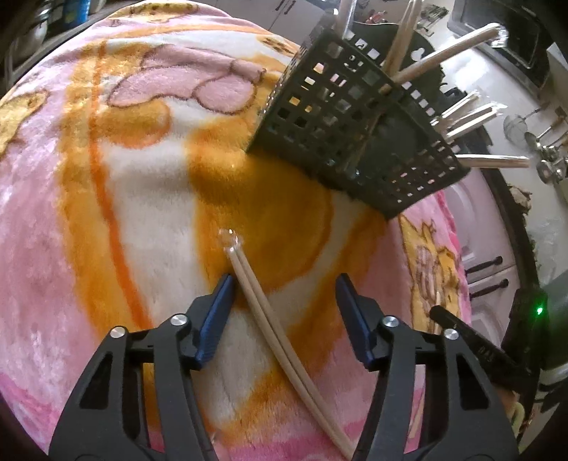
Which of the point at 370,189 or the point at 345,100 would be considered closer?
the point at 345,100

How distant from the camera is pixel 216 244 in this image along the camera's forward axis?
0.119 meters

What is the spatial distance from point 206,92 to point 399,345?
224mm

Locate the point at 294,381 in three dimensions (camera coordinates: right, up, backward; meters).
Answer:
(0.006, -0.088, -0.101)

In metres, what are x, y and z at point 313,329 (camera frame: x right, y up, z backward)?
(0.019, -0.065, -0.127)

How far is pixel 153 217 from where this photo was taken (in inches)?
4.15

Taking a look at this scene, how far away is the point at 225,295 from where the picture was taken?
99 millimetres

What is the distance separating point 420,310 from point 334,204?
0.522ft

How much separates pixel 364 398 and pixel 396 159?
194 millimetres

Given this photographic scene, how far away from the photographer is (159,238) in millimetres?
103

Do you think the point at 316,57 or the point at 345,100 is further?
the point at 345,100

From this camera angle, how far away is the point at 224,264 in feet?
0.384

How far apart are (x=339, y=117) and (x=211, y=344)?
0.494 ft

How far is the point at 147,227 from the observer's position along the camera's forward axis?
0.333 ft

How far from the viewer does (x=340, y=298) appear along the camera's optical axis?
0.355ft

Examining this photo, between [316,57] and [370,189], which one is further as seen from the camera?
[370,189]

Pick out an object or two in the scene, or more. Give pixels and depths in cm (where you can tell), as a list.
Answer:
- pink blanket (53, 212)
- dark perforated utensil basket (358, 134): 14.4 cm

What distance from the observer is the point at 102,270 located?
8.0cm
